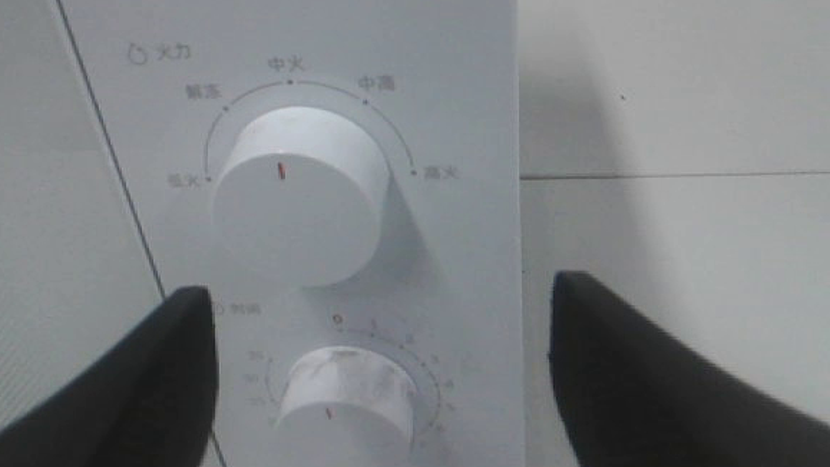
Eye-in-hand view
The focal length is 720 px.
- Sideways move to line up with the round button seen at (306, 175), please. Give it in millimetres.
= left: 13
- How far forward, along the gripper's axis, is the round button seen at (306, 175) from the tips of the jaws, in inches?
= 1.1
